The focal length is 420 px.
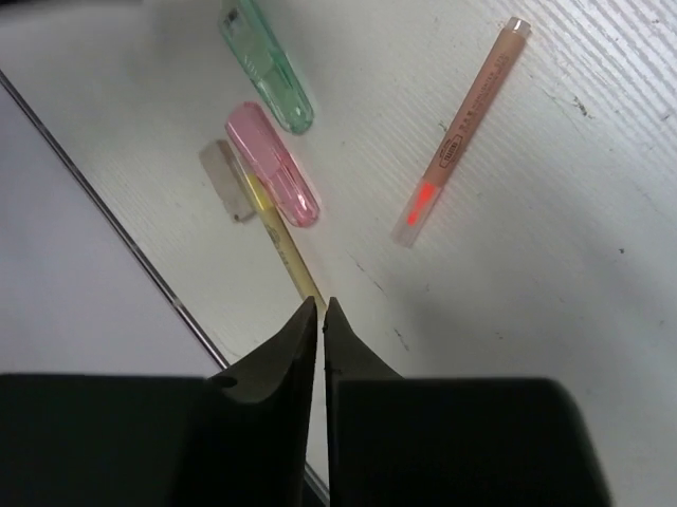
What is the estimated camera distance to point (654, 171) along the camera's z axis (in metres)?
0.17

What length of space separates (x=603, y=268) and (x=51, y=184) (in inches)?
17.91

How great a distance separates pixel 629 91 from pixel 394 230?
0.410ft

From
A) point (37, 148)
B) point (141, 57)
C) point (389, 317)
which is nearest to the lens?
point (389, 317)

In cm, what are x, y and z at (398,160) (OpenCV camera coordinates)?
(3.3, -5.5, 22.7)

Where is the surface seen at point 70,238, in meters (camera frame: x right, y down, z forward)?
(-0.263, -0.021, 0.402)

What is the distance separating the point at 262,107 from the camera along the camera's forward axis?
26.0cm

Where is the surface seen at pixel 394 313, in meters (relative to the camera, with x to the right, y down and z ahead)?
(0.034, 0.033, 0.254)

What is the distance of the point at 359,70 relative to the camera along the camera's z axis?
0.736ft

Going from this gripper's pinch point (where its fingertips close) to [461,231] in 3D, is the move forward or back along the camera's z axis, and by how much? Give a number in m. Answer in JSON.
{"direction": "forward", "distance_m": 0.072}

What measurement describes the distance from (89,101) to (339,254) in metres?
0.25

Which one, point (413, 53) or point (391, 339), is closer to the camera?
point (413, 53)

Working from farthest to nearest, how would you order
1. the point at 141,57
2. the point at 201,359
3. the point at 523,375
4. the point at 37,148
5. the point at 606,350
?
the point at 37,148 > the point at 201,359 > the point at 141,57 > the point at 523,375 > the point at 606,350

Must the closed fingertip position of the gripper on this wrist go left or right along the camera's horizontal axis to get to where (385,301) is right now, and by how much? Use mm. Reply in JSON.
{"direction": "right", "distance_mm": 35}

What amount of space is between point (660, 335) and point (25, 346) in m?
0.64

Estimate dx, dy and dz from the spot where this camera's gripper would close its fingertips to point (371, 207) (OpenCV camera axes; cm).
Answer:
(2.6, -4.7, 9.3)

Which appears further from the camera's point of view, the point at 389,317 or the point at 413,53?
the point at 389,317

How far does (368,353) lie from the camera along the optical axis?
0.316 feet

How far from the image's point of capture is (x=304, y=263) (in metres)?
0.28

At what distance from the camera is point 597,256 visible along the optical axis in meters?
0.19

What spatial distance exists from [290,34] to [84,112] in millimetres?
215

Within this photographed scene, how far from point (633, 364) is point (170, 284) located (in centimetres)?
32.4

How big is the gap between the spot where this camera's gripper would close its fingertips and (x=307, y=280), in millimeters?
125

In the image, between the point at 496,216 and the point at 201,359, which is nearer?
the point at 496,216

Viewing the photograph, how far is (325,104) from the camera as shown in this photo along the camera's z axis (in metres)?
0.24

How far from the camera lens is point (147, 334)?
38.2cm

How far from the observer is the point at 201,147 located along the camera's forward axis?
29.3cm
